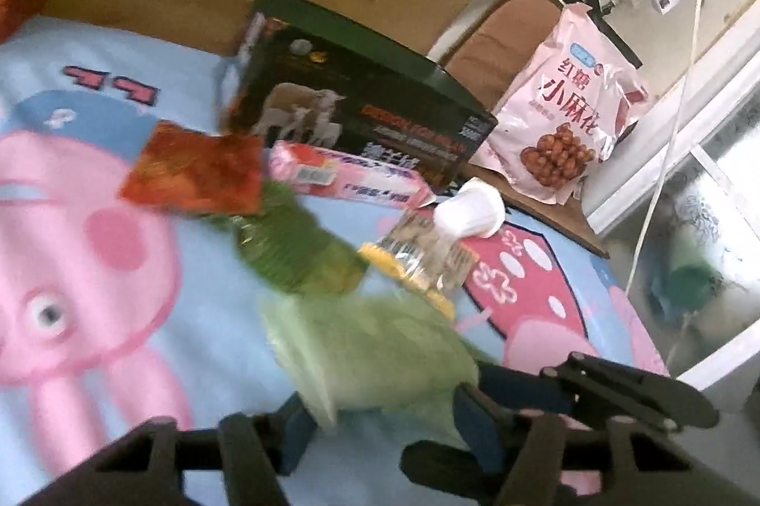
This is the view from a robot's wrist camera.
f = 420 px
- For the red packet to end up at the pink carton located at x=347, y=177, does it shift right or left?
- Right.
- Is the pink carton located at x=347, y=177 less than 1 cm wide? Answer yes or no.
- No.
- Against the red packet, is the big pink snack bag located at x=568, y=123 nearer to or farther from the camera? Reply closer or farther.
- Farther.
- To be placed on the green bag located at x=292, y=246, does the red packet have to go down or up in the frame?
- Down.
